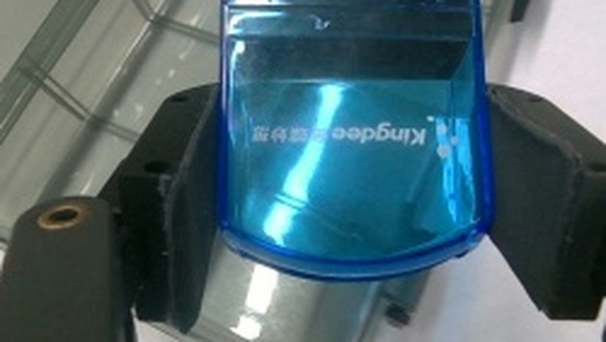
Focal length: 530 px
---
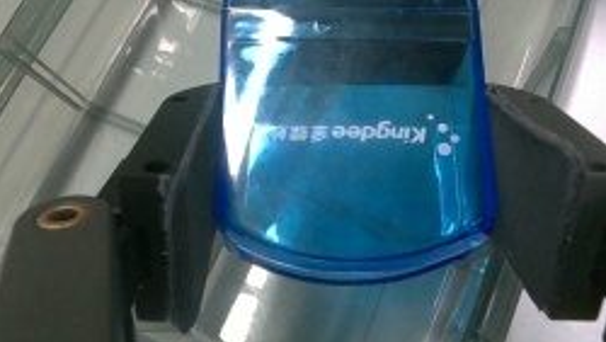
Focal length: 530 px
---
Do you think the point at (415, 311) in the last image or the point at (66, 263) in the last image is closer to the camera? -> The point at (66, 263) in the last image is nearer.
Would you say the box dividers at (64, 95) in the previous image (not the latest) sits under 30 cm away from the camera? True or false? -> True.
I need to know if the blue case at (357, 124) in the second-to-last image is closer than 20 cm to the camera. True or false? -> True.
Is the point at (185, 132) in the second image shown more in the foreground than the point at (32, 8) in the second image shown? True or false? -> True.
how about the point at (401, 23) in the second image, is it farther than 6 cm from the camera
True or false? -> True.
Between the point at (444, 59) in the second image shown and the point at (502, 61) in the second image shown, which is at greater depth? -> Probably the point at (502, 61) in the second image shown.
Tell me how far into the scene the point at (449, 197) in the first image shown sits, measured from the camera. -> Somewhere near 9.8 cm.
